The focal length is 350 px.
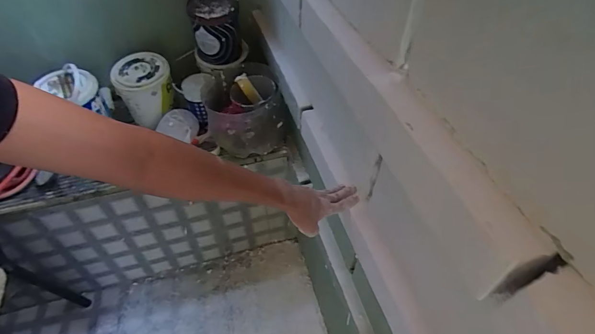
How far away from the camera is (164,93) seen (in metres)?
1.15

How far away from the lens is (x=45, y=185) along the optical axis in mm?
1036

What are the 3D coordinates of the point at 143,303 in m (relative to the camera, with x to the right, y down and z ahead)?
(-0.597, 0.526, 1.367)

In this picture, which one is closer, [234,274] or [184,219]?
[184,219]

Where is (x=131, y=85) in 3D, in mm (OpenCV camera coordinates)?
(-517, -252, 1099)

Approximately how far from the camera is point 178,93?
45.13 inches

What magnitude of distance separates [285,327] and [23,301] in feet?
3.15

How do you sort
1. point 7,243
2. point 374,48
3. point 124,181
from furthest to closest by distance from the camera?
point 7,243
point 374,48
point 124,181

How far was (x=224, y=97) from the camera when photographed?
111.2 centimetres

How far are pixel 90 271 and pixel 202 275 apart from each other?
40.2 cm

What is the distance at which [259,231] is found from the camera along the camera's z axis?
1.44 m

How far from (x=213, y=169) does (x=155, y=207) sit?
31.00 inches

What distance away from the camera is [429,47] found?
422mm

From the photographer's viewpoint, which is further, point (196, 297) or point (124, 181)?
point (196, 297)

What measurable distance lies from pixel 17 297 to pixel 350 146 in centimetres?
134.0

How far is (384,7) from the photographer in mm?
919

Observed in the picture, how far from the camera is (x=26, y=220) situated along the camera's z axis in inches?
40.47

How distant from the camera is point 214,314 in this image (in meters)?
1.34

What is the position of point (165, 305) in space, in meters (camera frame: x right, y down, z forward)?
(-0.509, 0.533, 1.364)

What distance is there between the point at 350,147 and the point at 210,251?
3.050ft

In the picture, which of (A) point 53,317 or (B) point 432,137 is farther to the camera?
(A) point 53,317

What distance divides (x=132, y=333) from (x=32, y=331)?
1.151 feet

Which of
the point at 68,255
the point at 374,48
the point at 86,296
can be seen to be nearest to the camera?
the point at 374,48
